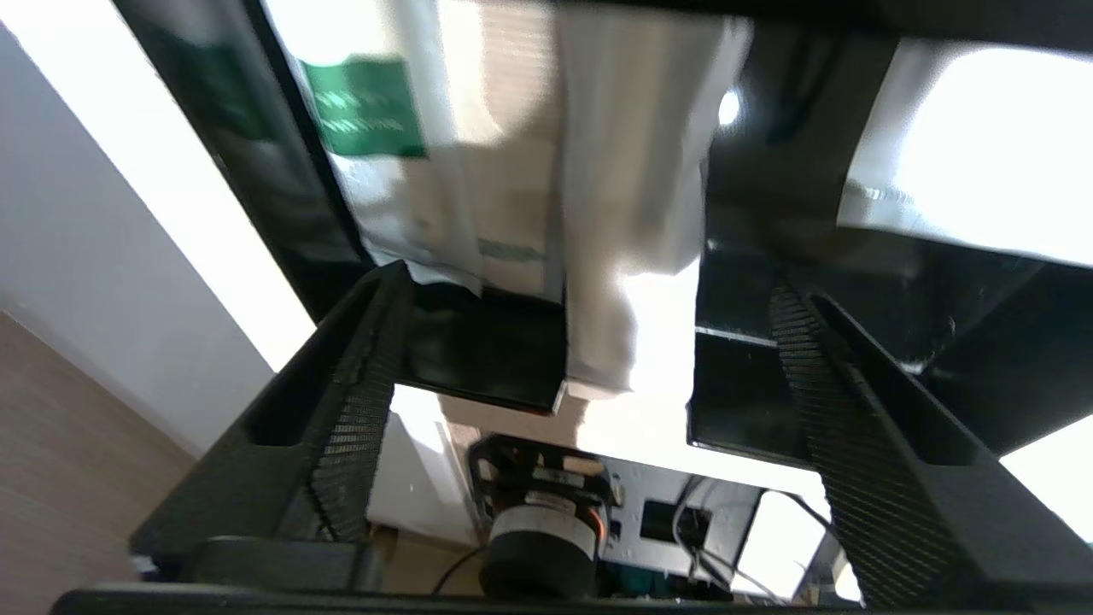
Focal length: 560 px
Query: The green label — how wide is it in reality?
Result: 2.5 cm.
